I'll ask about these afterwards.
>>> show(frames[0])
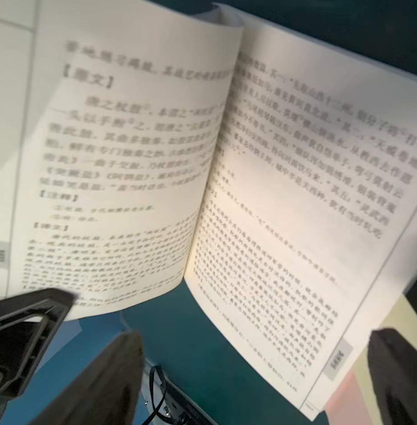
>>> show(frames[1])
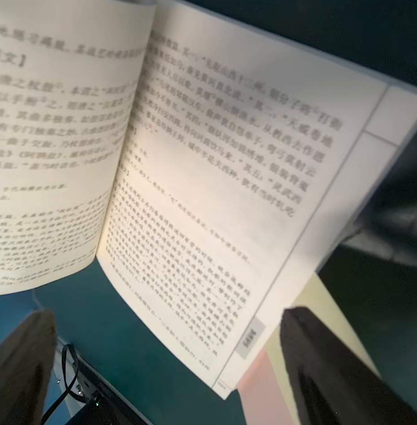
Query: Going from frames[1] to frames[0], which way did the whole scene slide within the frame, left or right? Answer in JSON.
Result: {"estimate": "right"}
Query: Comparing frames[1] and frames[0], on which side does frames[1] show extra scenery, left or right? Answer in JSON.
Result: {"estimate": "right"}
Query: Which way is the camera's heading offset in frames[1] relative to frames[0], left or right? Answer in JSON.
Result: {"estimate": "right"}
